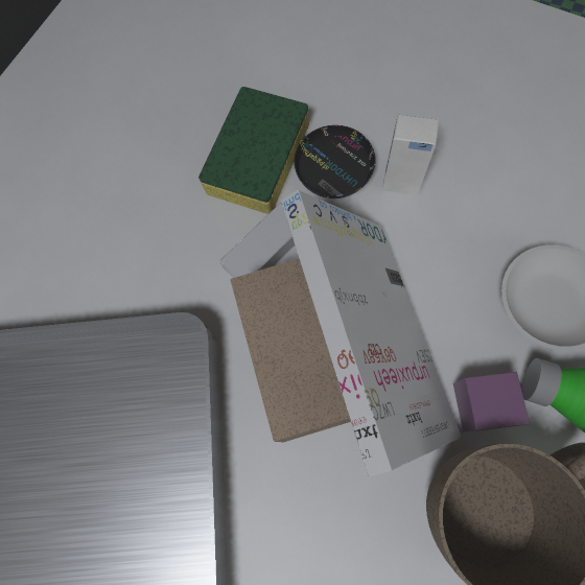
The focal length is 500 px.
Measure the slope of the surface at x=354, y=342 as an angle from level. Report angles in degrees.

55 deg

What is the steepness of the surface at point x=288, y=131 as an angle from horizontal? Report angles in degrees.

1 deg

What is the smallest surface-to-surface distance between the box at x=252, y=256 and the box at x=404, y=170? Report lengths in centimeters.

7.4 cm

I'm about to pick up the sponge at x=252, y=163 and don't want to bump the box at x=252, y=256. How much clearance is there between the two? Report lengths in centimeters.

0.6 cm

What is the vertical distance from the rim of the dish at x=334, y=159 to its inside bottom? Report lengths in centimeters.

0.9 cm

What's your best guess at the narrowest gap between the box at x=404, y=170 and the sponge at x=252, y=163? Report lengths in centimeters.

7.7 cm

